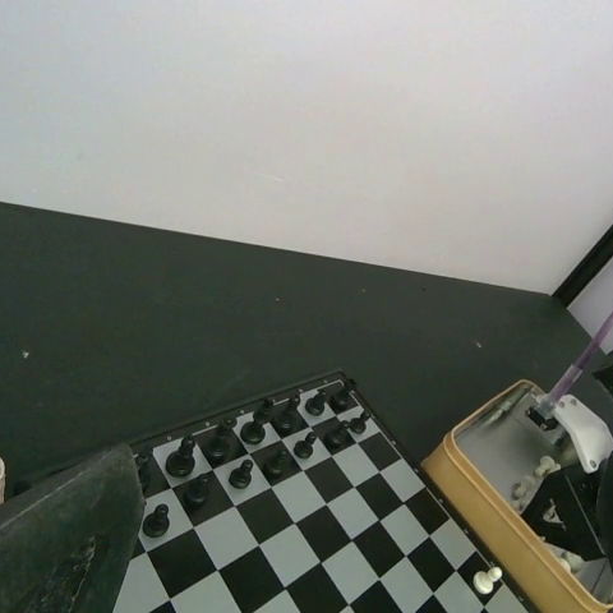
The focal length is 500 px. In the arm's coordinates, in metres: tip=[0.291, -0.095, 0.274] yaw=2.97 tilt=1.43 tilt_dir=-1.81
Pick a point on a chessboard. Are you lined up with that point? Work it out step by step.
Chessboard: pixel (287, 505)
Spot straight below the gripper: below the image
Error right in the image ≈ 0.048 m
Error up in the image ≈ 0.158 m
Image right, in the arm's axes = (cos(yaw), sin(yaw)) = (cos(2.97), sin(2.97)) = (-0.985, 0.171)
Image up, in the arm's axes = (-sin(yaw), cos(yaw)) = (-0.171, -0.985)
Move = error right × image right + error up × image up = 0.048 × (-0.985, 0.171) + 0.158 × (-0.171, -0.985) = (-0.074, -0.147) m
Goal = tip + move = (0.291, -0.095) + (-0.074, -0.147) = (0.217, -0.242) m
Distance to move = √((-0.074)² + (-0.147)²) = 0.165 m
Lined up (within 0.02 m)? 0.165 ≥ 0.02, so no
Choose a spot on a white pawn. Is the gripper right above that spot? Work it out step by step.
White pawn: pixel (484, 580)
Spot straight below the gripper: below the image
Error right in the image ≈ 0.209 m
Error up in the image ≈ 0.137 m
Image right, in the arm's axes = (cos(yaw), sin(yaw)) = (cos(2.97), sin(2.97)) = (-0.985, 0.171)
Image up, in the arm's axes = (-sin(yaw), cos(yaw)) = (-0.171, -0.985)
Move = error right × image right + error up × image up = 0.209 × (-0.985, 0.171) + 0.137 × (-0.171, -0.985) = (-0.229, -0.099) m
Goal = tip + move = (0.291, -0.095) + (-0.229, -0.099) = (0.062, -0.194) m
Distance to move = √((-0.229)² + (-0.099)²) = 0.249 m
Lined up (within 0.02 m)? 0.249 ≥ 0.02, so no
